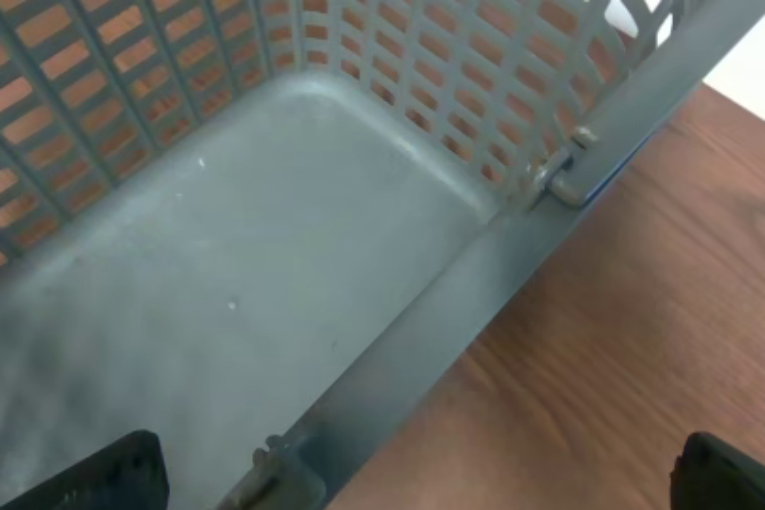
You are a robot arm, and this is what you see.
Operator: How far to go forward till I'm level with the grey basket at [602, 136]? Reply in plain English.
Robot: 93 mm from the fingertips.
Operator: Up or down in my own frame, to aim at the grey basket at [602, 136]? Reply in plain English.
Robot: Shift up, then it points at the grey basket at [602, 136].
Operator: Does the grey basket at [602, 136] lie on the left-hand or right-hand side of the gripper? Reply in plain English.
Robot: The answer is right.
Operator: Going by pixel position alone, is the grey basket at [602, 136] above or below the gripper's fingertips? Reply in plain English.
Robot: The grey basket at [602, 136] appears above the gripper's fingertips in the shot.
